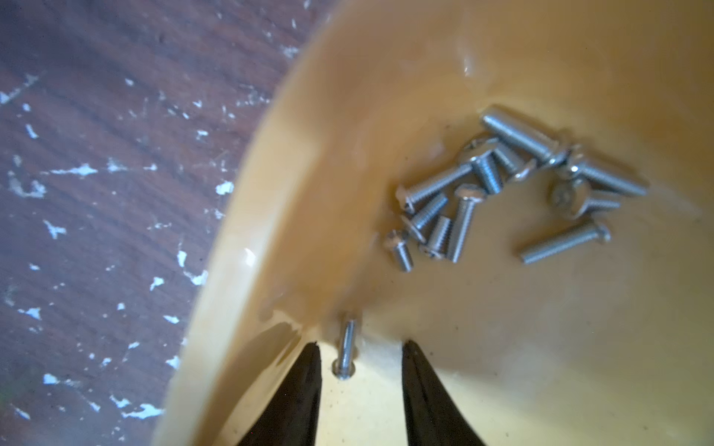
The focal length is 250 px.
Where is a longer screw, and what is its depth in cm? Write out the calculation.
Location: (517, 132)
Edge pixels: (480, 117), (565, 158)
Size in the image = sqrt((565 - 480)**2 + (158 - 117)**2) = 94 px
Actual size ~ 2.6 cm
Distance = focal length * actual size / size in the image = 250 * 2.6 / 94 = 6.9 cm
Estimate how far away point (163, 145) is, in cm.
9.6
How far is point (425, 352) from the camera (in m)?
0.098
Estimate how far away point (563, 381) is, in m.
0.091
